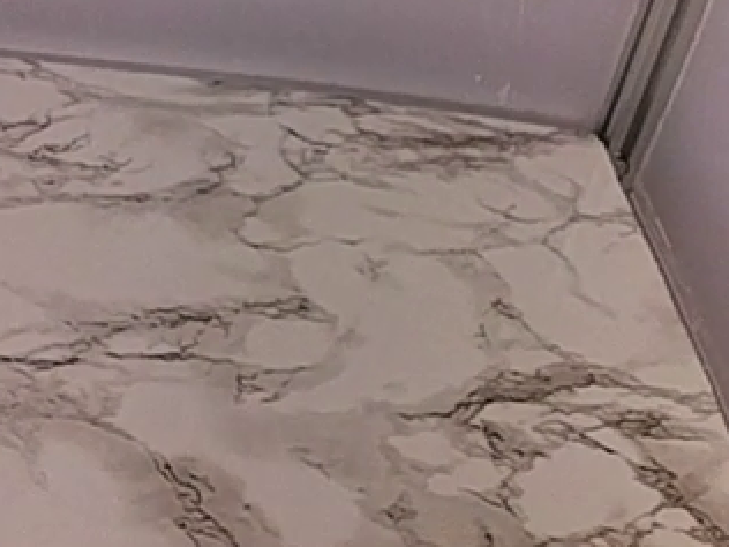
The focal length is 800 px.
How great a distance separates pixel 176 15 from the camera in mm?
460

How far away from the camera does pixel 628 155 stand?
0.505 m

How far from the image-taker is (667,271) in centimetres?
40.4

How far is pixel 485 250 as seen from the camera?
37.3cm

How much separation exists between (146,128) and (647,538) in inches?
12.08

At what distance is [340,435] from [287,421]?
0.063 ft

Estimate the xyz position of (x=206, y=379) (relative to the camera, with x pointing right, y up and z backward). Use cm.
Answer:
(-5.8, -3.9, -28.7)

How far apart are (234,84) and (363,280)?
6.84 inches

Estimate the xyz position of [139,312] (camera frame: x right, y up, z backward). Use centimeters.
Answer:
(-8.8, -1.6, -30.4)

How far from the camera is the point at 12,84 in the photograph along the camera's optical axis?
0.412m

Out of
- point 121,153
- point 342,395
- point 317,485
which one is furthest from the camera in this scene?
point 121,153

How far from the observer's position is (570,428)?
298mm

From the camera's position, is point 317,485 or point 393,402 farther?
point 393,402

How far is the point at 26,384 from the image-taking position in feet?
0.880

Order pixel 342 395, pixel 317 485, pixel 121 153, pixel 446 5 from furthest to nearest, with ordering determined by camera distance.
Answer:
pixel 446 5 → pixel 121 153 → pixel 342 395 → pixel 317 485

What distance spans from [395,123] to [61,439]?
10.49 inches

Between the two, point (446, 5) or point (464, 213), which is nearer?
point (464, 213)

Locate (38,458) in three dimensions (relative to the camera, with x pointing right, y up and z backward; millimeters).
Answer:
(-109, -63, -247)

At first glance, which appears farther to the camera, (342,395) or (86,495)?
(342,395)

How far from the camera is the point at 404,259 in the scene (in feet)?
1.172

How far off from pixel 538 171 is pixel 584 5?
12.1 cm

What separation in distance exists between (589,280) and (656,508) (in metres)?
0.128

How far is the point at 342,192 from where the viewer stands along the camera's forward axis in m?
0.388
